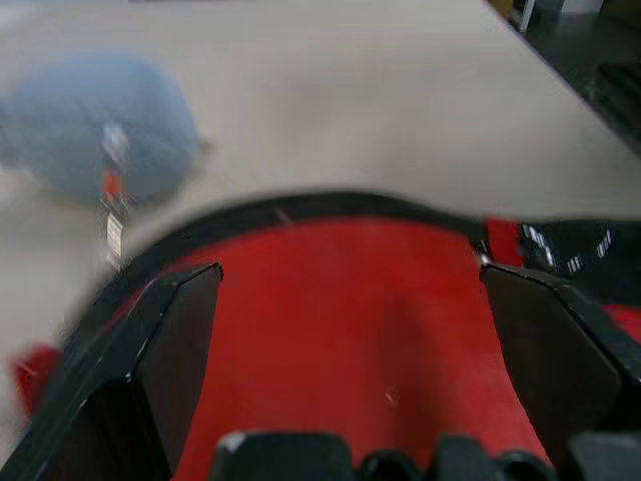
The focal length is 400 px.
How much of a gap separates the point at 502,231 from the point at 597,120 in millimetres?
157

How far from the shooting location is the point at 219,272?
104mm

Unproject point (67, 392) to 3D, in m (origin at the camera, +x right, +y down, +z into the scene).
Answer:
(-0.036, 0.022, 0.056)

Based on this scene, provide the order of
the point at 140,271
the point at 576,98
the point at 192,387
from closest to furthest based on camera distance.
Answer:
the point at 192,387
the point at 140,271
the point at 576,98

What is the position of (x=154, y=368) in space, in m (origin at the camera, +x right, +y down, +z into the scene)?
(-0.026, 0.020, 0.063)

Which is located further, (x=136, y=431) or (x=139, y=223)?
(x=139, y=223)

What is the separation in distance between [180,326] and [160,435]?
1.9 centimetres

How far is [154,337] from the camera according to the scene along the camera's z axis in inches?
2.53

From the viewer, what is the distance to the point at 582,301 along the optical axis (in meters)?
0.073

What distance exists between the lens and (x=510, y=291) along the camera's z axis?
0.092m

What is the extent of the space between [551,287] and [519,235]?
0.316ft

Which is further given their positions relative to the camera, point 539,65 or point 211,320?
point 539,65

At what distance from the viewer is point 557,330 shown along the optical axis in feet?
0.238

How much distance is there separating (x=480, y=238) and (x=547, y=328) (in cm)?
9.8

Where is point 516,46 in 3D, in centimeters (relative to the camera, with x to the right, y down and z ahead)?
(17.7, -17.7, 35.1)

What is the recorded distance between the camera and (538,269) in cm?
15.1

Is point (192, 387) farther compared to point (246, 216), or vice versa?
point (246, 216)

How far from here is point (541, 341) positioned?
77mm

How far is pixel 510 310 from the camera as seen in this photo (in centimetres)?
9.1

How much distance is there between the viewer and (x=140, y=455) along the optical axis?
0.206 feet

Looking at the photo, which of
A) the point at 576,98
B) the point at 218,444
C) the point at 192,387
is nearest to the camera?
the point at 218,444
